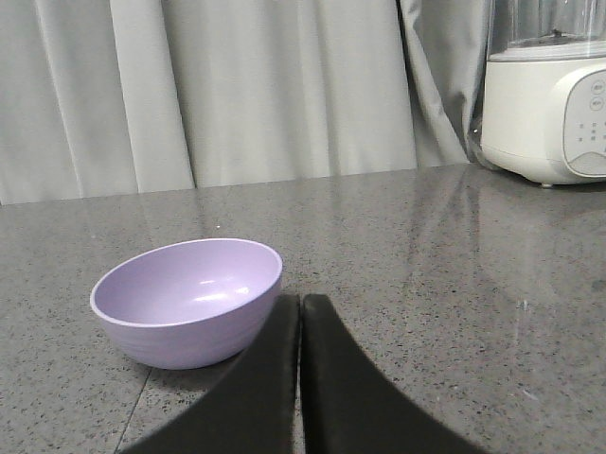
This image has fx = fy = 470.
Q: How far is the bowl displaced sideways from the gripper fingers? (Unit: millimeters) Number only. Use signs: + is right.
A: -90
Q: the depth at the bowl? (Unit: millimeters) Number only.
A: 387
